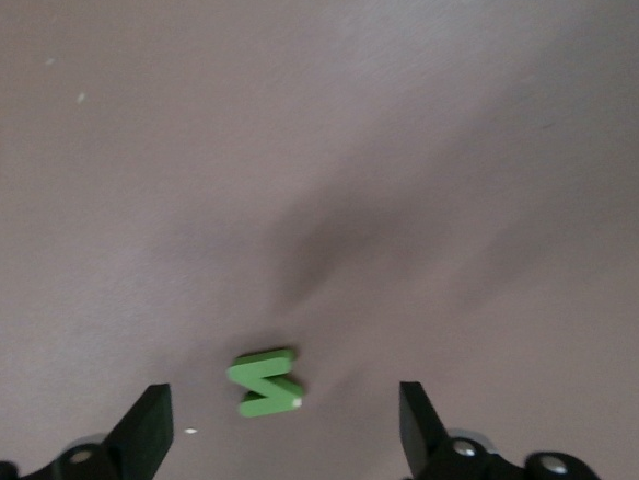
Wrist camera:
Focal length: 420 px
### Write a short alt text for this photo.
A green letter-shaped piece on a plain pinkish-grey surface, with two black gripper fingers at the bottom edge.

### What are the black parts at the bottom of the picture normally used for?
They are gripper fingers, used for grasping and holding objects.

### What's the range from the camera to the green letter at x=265, y=384? Use cm. Answer in JSON.
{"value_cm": 21}

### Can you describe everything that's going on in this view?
A green piece shaped like a letter Z or N lies on a plain, pinkish-grey surface. Two black gripper fingers reach in from the bottom edge, one on either side of it. Soft shadows fall across the surface, and there are a few tiny pale specks on it.

